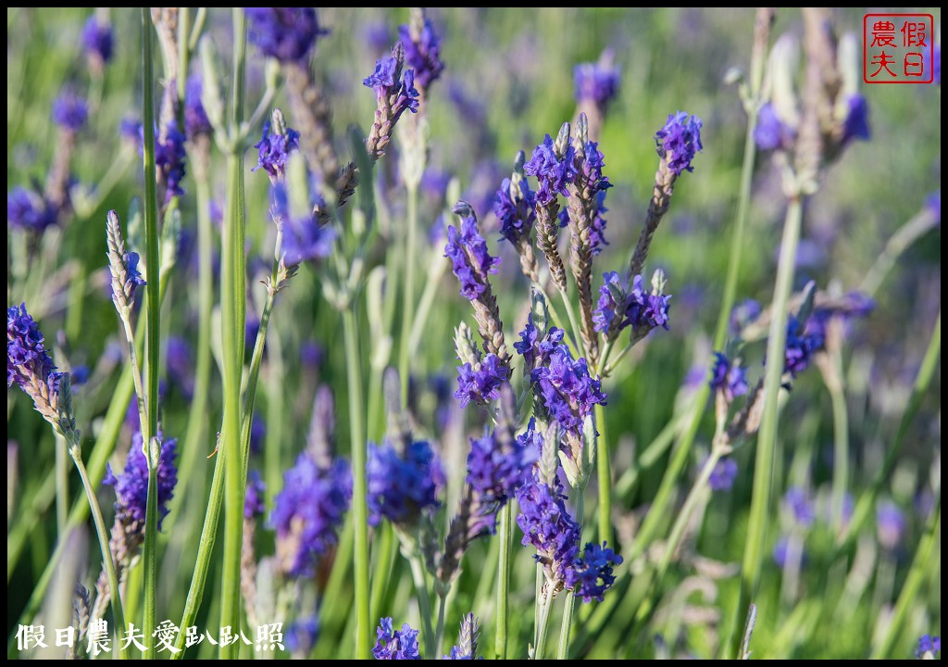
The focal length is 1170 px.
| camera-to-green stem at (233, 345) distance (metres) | 0.333 |
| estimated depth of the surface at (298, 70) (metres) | 0.303 |
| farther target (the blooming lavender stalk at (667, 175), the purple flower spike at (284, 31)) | blooming lavender stalk |
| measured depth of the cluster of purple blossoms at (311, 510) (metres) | 0.417 |
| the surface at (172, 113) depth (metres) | 0.407 |
